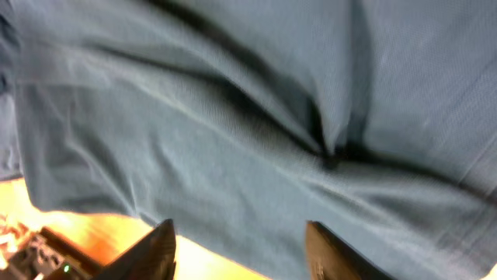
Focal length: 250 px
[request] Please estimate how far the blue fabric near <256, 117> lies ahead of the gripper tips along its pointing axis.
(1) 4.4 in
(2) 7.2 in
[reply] (1)
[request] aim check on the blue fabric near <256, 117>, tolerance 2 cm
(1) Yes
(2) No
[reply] (1)
